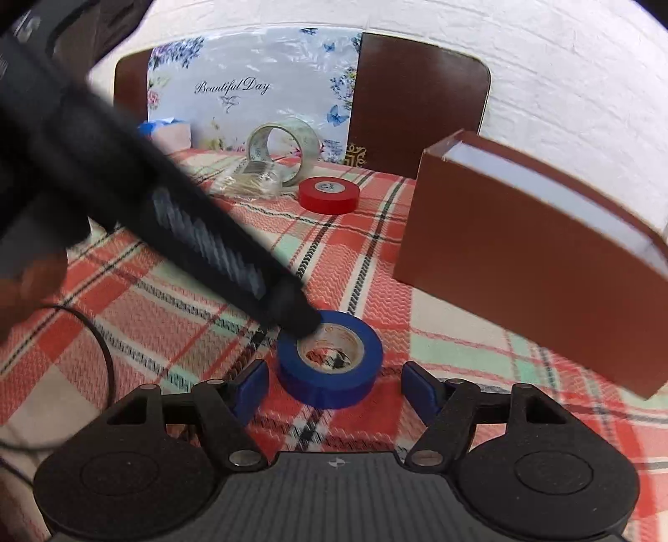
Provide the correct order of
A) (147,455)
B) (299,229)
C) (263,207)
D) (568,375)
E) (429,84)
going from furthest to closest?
(429,84) > (263,207) > (299,229) > (568,375) > (147,455)

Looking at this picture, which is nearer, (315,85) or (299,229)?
(299,229)

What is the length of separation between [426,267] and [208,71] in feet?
1.87

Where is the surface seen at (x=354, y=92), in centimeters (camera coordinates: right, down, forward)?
(2.5, -32.7, 43.0)

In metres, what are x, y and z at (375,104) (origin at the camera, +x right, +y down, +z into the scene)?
(0.059, -0.305, 0.432)

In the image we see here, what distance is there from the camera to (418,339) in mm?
198

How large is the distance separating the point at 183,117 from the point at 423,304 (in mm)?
616

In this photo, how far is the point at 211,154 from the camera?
1.593 feet

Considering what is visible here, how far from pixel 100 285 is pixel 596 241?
0.35 metres

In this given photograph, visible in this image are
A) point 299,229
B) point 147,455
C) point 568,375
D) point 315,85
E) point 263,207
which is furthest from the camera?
point 315,85

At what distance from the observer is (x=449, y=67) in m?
0.37

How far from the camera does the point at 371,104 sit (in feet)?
1.42

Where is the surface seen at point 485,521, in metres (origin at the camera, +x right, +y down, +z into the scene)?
(0.025, 0.038, 0.037)

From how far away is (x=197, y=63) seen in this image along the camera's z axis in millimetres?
446

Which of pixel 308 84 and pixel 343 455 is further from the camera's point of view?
pixel 308 84

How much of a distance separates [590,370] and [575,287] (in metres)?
0.09

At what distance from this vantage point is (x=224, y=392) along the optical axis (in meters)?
0.10

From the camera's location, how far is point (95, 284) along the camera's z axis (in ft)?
0.63

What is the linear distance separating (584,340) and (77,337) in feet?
1.20

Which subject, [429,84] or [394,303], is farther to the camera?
[429,84]

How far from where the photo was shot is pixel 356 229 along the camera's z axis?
30.9 cm

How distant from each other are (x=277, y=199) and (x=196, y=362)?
0.24 meters

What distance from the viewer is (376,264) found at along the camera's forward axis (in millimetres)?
266
